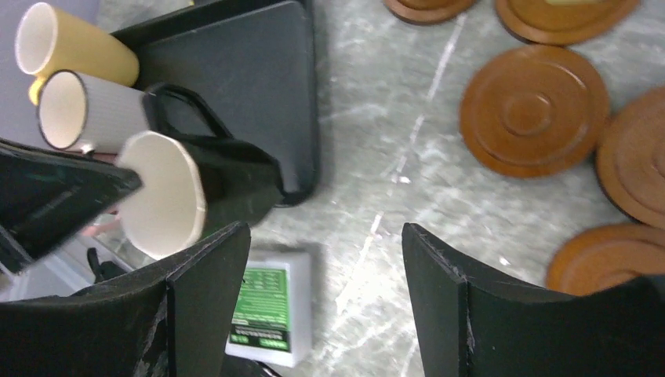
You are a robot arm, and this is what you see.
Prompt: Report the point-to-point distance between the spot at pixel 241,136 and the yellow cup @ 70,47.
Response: 0.211 meters

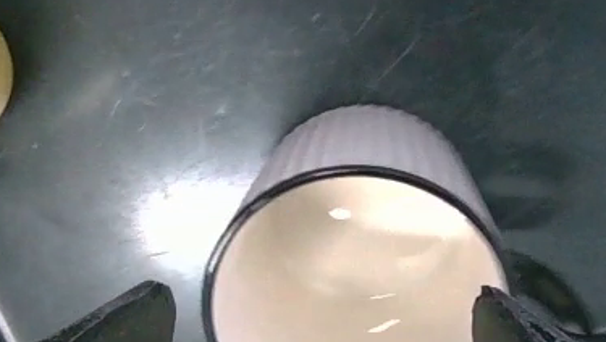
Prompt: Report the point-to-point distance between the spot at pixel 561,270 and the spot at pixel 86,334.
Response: 0.226 meters

